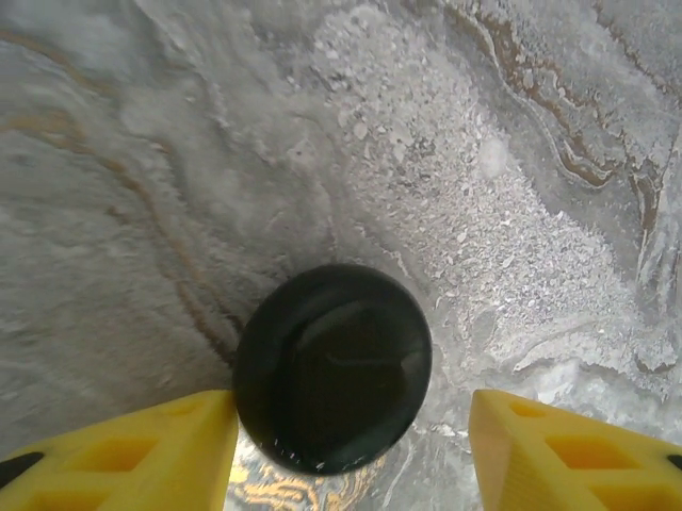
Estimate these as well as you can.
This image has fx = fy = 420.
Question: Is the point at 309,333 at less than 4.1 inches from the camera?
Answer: yes

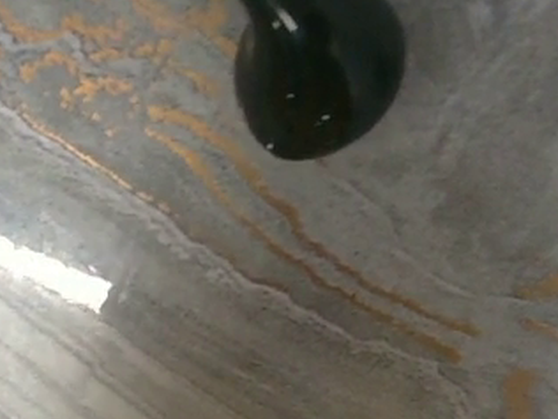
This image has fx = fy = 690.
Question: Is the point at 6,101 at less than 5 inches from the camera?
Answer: yes

